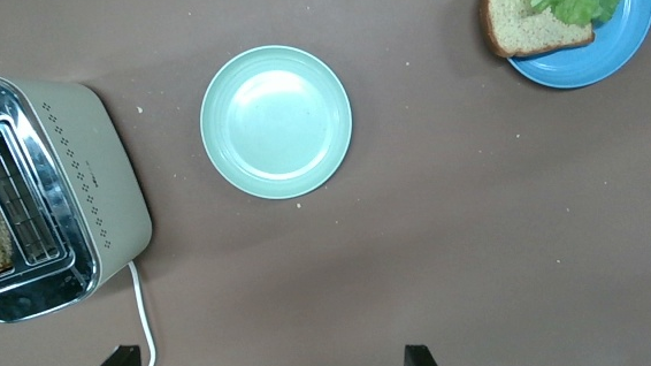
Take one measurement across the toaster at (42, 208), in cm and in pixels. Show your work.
Actual span ≈ 23.5 cm
Edge pixels: (7, 79), (69, 304)
Span in the image = √((69 - 7)² + (304 - 79)²) = 233 px
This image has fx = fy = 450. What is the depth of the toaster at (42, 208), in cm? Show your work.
Depth = focal length × actual span / span in the image = 450 × 23.5 / 233 = 45.4 cm
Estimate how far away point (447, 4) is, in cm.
57.6
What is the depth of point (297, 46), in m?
0.588
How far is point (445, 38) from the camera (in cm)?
58.3
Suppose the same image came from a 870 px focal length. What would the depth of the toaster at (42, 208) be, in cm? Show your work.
Depth = focal length × actual span / span in the image = 870 × 23.5 / 233 = 87.7 cm
